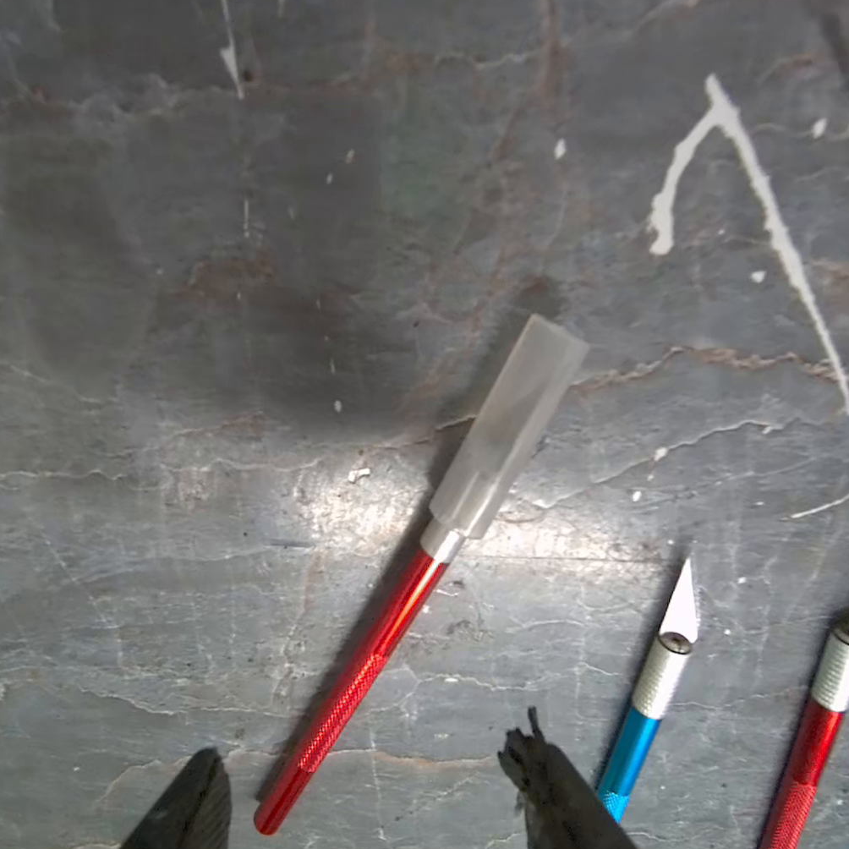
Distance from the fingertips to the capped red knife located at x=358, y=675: 34 mm.
